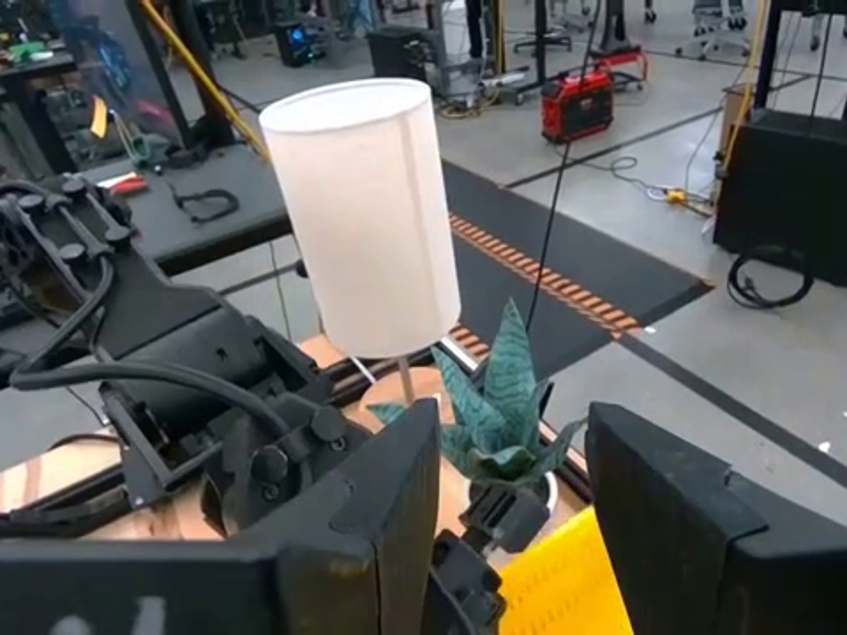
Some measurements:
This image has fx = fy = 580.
Q: how far from the small green plant seen at [505, 410] are the gripper tips right now
Report lengths in cm. Digits only.
A: 42.8
Q: In its own camera frame, must the tool tip rise or drop to point straight at the yellow basket seen at [567, 574]?
A: down
Q: Horizontally speaking, is the white cylinder seen at [362, 216] right of the tool tip? (yes/no)
A: no
Q: how much left or right till im lined up with the yellow basket seen at [567, 574]
Report lengths in cm. Digits only. Positive means right.
A: +5.7
Q: Give the depth of the yellow basket seen at [567, 574] relative to the camera. Report lengths in cm. Digits only.
A: 37.7
